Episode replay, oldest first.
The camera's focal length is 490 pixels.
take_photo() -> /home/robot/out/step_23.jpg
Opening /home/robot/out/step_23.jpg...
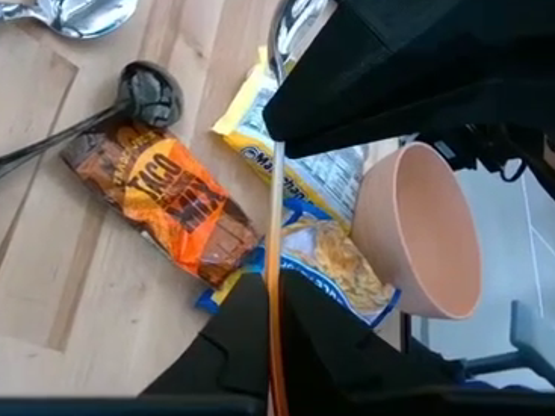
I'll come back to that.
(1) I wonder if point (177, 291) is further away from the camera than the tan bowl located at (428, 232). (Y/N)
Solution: N.
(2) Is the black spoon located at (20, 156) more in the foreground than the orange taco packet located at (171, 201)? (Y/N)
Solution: Y.
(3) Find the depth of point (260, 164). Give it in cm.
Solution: 36.0
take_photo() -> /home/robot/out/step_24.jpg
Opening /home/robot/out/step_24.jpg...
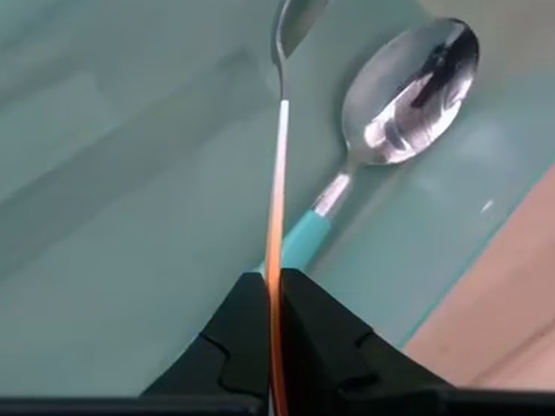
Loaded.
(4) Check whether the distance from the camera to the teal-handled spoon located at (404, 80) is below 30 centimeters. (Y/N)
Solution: Y.
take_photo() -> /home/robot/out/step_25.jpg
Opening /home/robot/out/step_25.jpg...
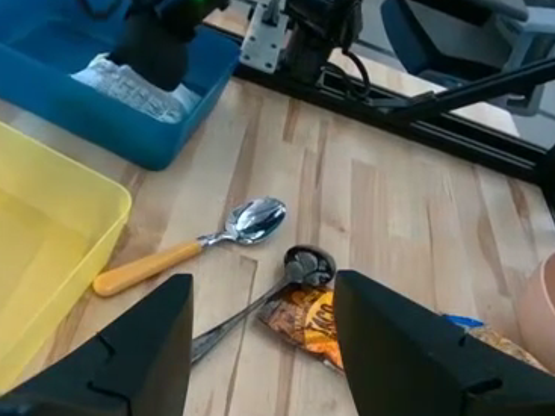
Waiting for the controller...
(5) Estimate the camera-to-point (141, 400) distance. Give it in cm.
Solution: 6.1
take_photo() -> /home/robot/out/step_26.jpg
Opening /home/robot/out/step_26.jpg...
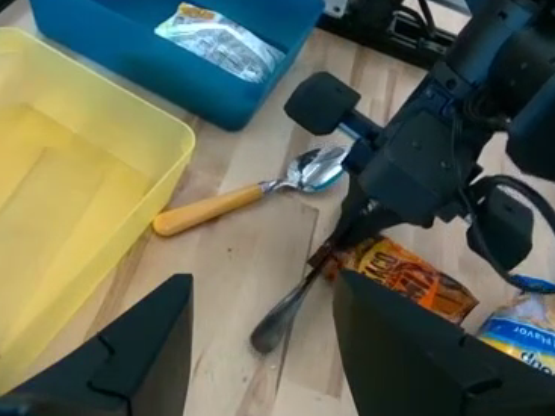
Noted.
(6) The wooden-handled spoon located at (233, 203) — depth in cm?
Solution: 40.1
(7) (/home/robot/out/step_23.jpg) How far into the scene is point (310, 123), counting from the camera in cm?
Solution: 12.6
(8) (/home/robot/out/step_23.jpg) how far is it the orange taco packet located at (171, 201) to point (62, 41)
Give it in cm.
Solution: 11.3
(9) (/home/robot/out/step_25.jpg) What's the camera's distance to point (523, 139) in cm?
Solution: 73.4
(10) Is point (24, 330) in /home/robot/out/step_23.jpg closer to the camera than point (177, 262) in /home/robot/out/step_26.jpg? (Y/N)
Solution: Y.
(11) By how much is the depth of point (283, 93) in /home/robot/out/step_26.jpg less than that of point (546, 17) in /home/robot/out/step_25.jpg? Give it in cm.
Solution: 98.4
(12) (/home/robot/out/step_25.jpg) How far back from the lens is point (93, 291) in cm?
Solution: 36.5
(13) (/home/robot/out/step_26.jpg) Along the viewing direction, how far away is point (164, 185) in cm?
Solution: 34.5
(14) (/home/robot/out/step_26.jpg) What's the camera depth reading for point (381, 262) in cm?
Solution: 41.0
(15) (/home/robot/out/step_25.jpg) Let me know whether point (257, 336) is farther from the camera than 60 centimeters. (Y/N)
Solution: N.
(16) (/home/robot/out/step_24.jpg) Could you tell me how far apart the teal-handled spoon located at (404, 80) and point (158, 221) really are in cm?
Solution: 10.1
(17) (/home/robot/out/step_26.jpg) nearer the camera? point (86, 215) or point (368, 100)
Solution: point (86, 215)
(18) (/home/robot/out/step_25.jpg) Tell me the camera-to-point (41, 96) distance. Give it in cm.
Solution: 44.0
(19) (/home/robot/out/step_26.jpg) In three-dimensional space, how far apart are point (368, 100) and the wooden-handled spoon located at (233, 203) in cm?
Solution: 23.6
